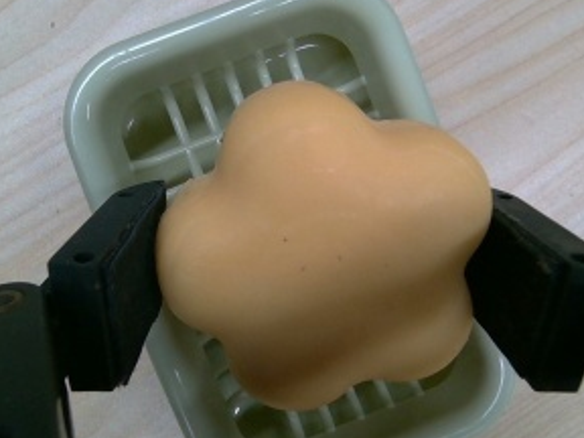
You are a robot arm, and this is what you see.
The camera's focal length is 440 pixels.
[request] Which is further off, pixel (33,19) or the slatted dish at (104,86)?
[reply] Pixel (33,19) is farther.
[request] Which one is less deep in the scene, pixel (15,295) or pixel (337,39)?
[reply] The closer one is pixel (15,295).
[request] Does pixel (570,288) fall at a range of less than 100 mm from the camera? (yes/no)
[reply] Yes.
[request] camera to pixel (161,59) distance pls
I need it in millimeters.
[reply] Roughly 105 mm.
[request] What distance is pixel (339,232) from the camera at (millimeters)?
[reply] Close to 75 mm.
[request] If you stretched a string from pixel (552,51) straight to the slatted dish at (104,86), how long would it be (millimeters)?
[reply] My estimate is 137 mm.
